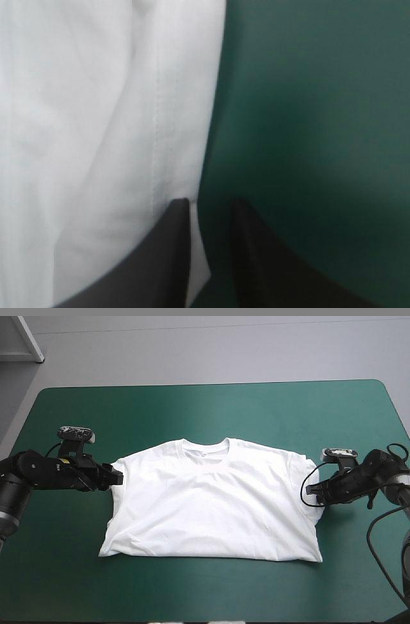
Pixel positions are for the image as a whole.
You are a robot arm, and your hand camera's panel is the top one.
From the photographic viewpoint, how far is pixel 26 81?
0.130m

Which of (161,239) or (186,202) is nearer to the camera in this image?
(161,239)

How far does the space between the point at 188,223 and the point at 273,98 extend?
0.179 feet

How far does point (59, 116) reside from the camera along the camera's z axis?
0.130m

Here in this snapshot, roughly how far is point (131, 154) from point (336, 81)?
7.6cm

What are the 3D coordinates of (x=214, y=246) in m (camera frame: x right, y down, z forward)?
(0.004, 0.042, 0.126)

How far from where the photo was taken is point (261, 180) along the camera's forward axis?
0.121 m

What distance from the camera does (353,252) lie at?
0.115 metres

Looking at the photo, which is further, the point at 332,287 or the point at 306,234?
the point at 306,234

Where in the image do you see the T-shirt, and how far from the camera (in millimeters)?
(83, 128), 129 millimeters

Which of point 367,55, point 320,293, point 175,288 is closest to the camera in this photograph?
point 320,293

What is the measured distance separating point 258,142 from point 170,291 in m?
0.064

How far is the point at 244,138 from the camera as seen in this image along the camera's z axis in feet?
0.396

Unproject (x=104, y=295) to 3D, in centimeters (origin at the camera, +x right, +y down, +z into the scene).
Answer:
(-2.0, 3.1, 6.3)

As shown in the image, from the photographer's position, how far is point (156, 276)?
0.071m

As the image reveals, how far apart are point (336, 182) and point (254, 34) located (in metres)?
0.061

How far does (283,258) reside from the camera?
79 mm

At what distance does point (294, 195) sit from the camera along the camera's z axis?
0.119 m
